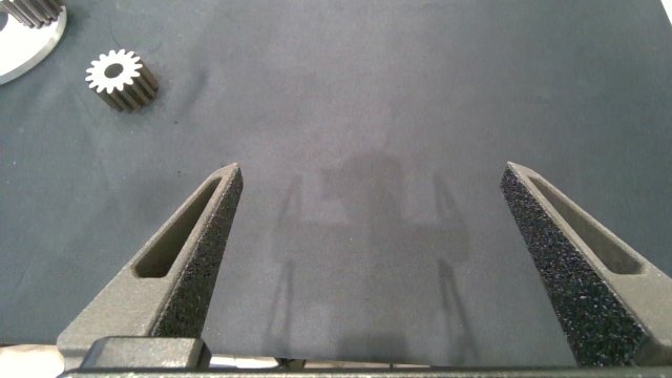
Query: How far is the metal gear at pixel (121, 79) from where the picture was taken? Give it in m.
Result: 0.256 m
